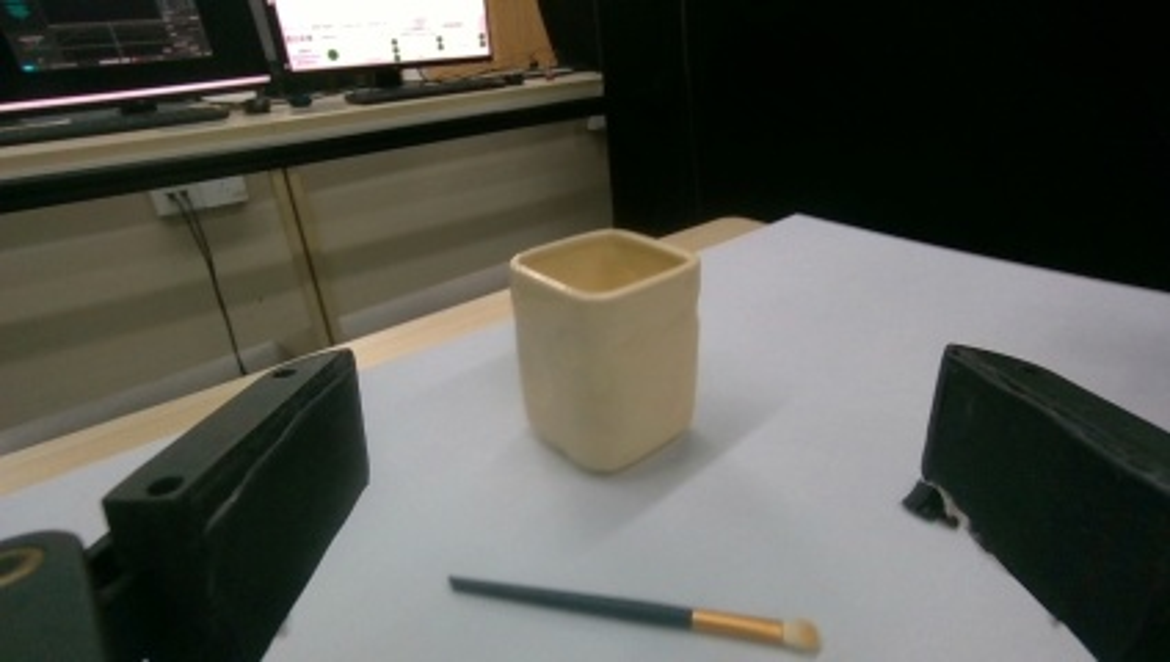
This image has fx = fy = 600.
What gripper opening do I need for the cream square cup? Answer in cm.
=> Best guess: 9.8 cm.
how long is the cream square cup actually, not in the image
Answer in cm.
=> close to 14.0 cm
